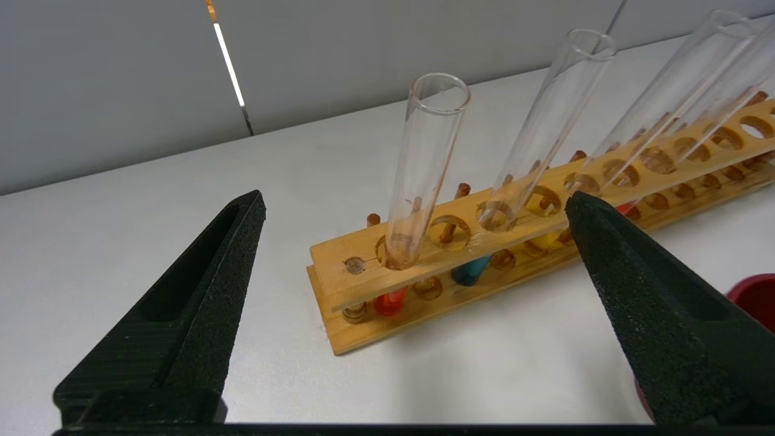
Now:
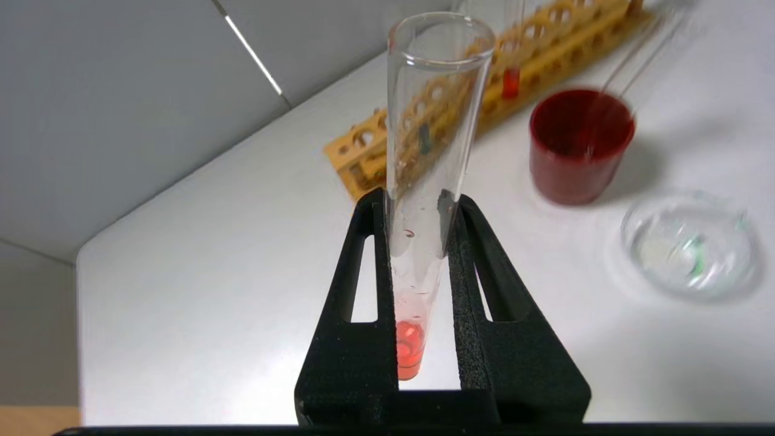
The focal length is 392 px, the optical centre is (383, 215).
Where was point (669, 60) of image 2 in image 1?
out of view
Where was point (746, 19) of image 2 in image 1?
out of view
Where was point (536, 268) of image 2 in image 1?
out of view
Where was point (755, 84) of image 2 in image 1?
out of view
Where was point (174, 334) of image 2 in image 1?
out of view
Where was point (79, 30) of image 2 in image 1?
out of view
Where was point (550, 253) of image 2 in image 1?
out of view
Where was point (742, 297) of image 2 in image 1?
out of view
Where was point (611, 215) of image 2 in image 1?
out of view
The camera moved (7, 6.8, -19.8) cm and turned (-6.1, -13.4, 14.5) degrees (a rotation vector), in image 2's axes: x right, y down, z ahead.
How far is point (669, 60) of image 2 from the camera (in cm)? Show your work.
In image 1: out of view, so can't triangulate
Estimated depth ≈ 42.9 cm
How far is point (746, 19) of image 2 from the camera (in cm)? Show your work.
In image 1: out of view, so can't triangulate
Estimated depth ≈ 42.1 cm
